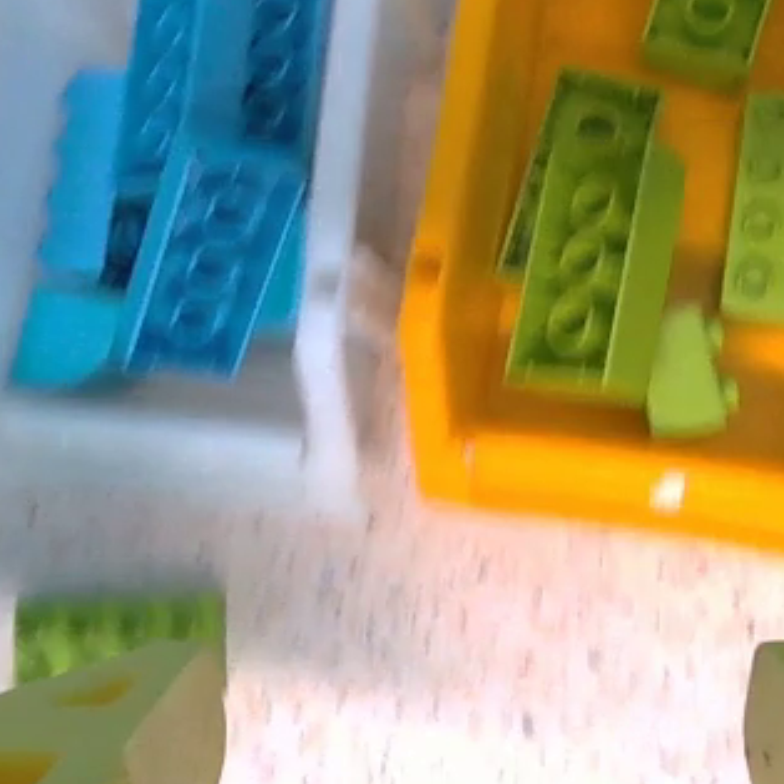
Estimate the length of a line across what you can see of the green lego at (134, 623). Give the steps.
Physical span: about 6.5 cm
Edge pixels: (12, 643), (224, 610)
Apparent span = sqrt((224 - 12)^2 + (643 - 610)^2) = 215 px
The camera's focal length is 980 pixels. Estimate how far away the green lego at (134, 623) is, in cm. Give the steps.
Distance from the camera = focal length * physical span / apparent span = 980 * 6.5 / 215 = 29.6 cm
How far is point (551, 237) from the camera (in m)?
0.260
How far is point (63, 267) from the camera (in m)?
0.283
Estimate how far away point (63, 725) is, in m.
0.072
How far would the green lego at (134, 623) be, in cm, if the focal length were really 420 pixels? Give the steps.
Distance from the camera = focal length * physical span / apparent span = 420 * 6.5 / 215 = 12.7 cm
